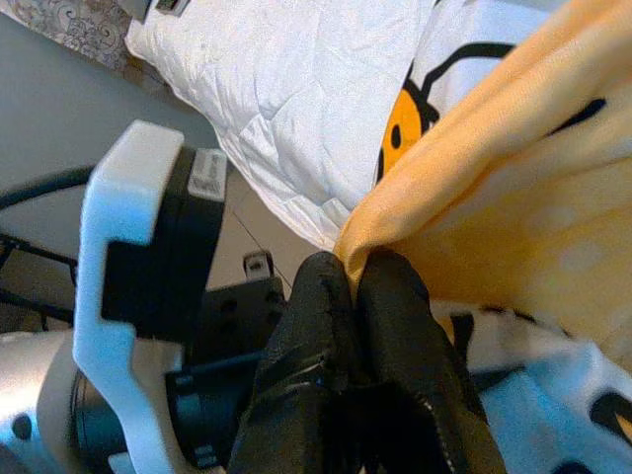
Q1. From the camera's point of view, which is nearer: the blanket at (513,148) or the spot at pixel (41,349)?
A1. The blanket at (513,148).

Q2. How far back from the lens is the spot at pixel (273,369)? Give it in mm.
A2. Roughly 65 mm.

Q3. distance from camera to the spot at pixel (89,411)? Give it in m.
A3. Roughly 0.109 m.

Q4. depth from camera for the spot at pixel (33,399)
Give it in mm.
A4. Roughly 111 mm.

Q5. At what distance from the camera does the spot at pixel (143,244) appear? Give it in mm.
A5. Roughly 80 mm.

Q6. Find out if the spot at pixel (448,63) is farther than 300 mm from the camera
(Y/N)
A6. N.

